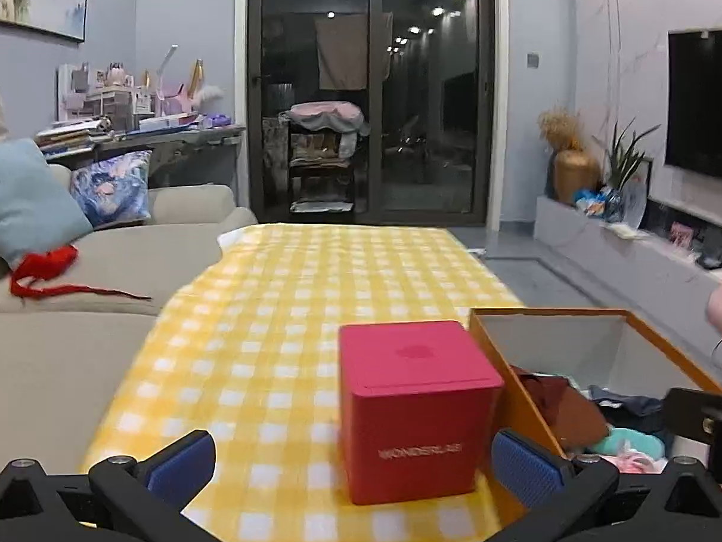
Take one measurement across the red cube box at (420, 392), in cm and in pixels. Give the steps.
Physical size ≈ 16.1 cm
Endpoints: (418, 321), (424, 499)
Size in pixels = √((424 - 418)² + (499 - 321)²) = 178 px
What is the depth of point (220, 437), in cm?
43.8
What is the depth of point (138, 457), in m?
0.40
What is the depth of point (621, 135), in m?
2.01
